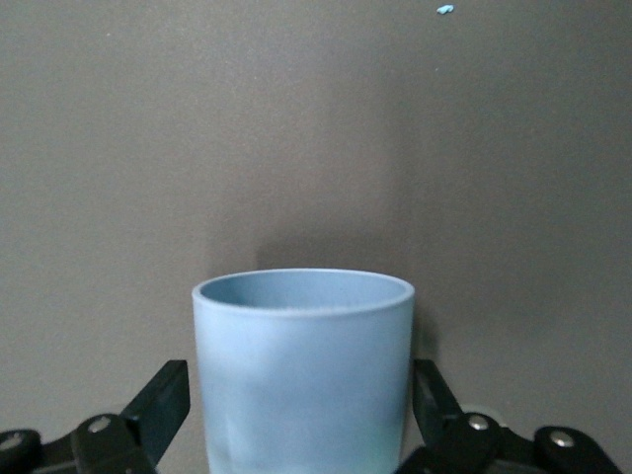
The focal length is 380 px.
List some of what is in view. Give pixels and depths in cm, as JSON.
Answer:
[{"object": "cup", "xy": [301, 375], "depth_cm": 11.8}]

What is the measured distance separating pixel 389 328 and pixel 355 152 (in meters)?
0.084

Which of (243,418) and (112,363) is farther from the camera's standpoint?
(112,363)

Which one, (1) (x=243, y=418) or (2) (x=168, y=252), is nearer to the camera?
(1) (x=243, y=418)

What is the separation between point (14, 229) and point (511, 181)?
24.2 cm

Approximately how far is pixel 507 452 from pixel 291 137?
0.146 metres

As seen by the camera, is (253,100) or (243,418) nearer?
(243,418)

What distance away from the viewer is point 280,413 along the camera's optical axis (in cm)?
11.9

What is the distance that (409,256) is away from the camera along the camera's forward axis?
174 mm

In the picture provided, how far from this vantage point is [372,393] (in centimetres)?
13.0

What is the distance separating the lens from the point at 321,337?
0.386 feet

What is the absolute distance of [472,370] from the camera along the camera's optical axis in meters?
0.169

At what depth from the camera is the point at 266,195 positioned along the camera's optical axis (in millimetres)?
181

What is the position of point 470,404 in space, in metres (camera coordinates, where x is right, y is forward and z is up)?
(0.068, 0.169, -0.074)

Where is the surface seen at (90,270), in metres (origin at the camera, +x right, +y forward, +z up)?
(-0.112, 0.186, -0.016)

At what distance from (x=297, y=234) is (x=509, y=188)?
3.86 inches

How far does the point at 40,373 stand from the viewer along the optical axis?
186 mm

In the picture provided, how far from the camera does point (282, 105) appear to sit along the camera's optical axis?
0.182 m
